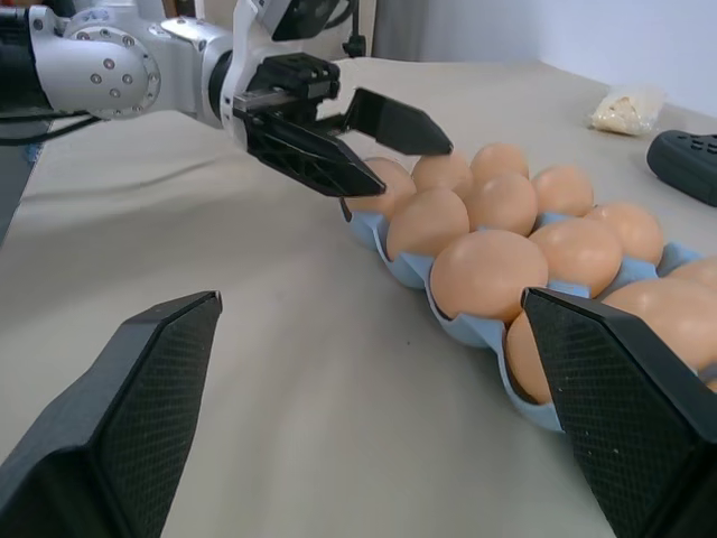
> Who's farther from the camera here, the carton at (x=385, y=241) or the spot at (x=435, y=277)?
The carton at (x=385, y=241).
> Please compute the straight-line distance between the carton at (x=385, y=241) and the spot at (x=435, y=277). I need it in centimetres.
5 centimetres.
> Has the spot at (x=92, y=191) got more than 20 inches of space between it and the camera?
Nope.
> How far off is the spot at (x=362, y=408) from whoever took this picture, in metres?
0.18 metres.
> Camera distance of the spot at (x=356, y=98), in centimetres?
28 centimetres.
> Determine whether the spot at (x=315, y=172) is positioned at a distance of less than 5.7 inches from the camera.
Nope.
